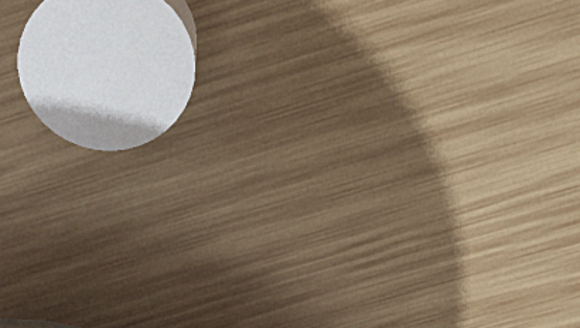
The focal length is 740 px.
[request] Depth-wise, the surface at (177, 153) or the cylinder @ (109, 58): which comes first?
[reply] the cylinder @ (109, 58)
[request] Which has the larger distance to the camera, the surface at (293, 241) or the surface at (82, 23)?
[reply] the surface at (293, 241)
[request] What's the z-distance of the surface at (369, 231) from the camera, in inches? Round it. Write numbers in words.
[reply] eight inches
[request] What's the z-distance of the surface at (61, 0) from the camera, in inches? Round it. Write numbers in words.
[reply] six inches
